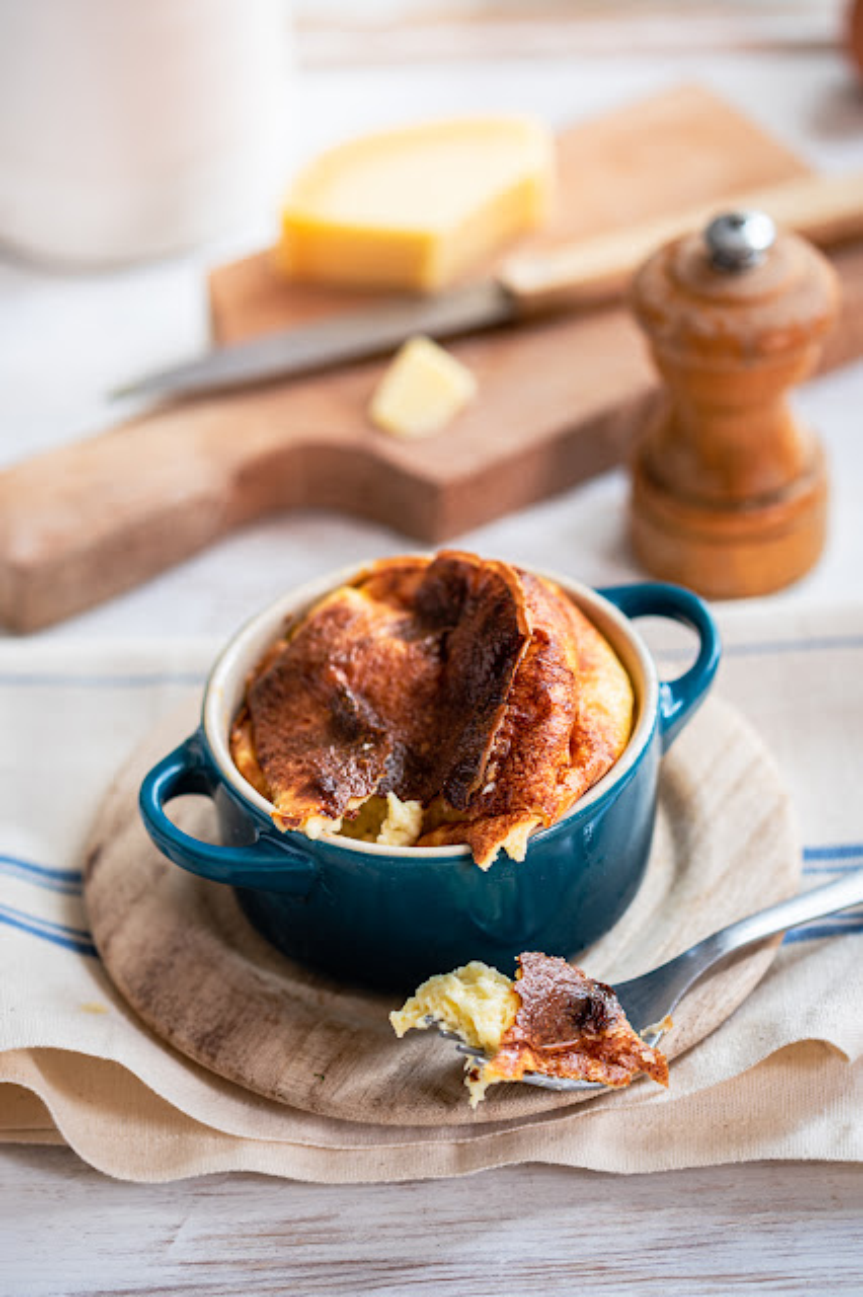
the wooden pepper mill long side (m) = 0.109
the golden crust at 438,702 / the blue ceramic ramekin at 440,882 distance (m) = 0.047
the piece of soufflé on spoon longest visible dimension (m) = 0.056
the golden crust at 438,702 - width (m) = 0.089
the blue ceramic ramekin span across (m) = 0.109
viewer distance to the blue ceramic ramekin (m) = 0.522
